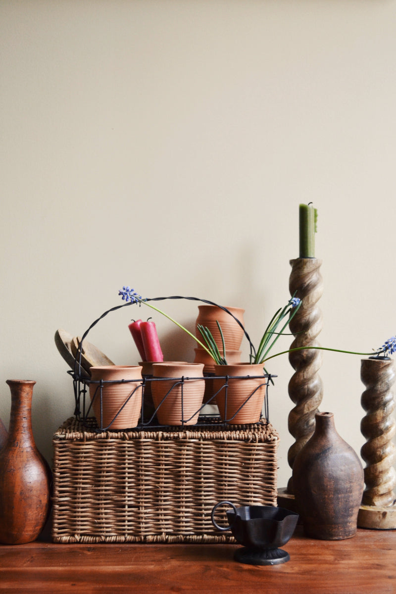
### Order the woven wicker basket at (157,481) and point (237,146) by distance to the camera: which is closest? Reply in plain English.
The woven wicker basket at (157,481) is closer.

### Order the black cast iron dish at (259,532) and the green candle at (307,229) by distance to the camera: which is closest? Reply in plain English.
The black cast iron dish is closer.

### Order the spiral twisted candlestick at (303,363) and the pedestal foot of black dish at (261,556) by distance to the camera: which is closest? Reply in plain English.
The pedestal foot of black dish is closer.

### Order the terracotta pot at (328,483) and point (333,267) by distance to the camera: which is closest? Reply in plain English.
The terracotta pot at (328,483) is closer.

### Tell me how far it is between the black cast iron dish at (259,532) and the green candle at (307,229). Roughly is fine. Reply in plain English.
Around 0.5 meters, point to point.

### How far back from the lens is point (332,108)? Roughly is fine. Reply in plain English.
It's about 1.3 meters away.

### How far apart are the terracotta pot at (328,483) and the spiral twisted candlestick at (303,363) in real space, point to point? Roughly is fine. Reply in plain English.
I'd say 0.2 meters.

